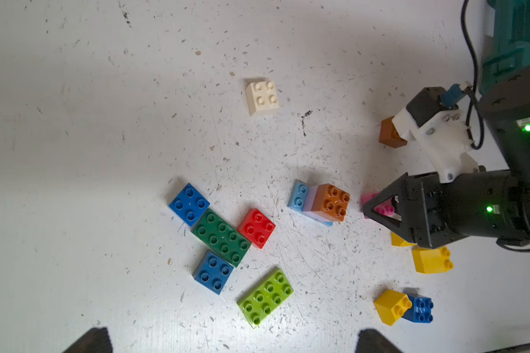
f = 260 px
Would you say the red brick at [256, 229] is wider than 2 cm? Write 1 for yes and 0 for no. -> 1
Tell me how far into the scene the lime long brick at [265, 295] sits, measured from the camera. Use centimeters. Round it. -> The depth is 29 cm.
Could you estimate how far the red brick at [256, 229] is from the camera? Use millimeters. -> The red brick at [256, 229] sits about 285 mm away.
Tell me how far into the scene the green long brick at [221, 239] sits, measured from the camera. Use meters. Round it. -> Approximately 0.28 m.
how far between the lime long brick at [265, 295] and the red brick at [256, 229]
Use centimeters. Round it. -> Best guess: 7 cm.
